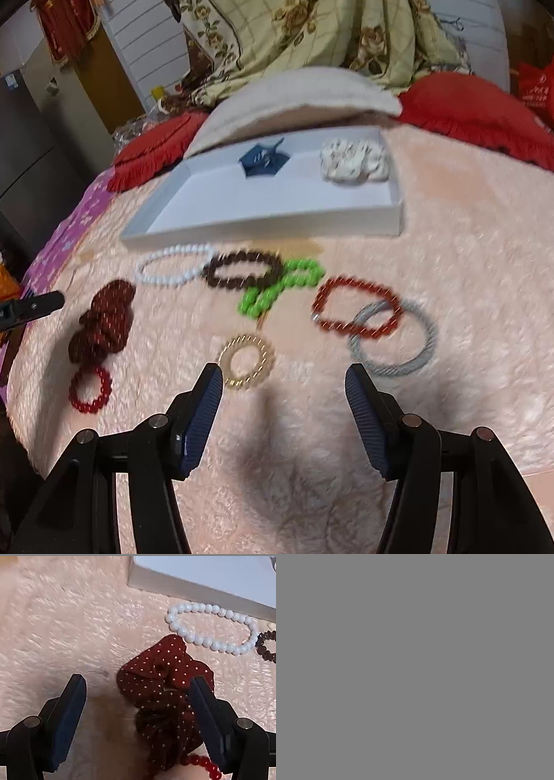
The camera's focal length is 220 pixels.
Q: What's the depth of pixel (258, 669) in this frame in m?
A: Around 0.220 m.
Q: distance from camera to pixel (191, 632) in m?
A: 0.214 m.
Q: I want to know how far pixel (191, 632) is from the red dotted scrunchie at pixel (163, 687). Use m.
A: 0.081 m or so.
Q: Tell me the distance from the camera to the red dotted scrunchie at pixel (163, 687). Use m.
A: I'd say 0.161 m.
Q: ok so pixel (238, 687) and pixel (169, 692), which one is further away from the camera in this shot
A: Pixel (238, 687), it's more distant.
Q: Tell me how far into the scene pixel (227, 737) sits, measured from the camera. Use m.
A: Around 0.075 m.
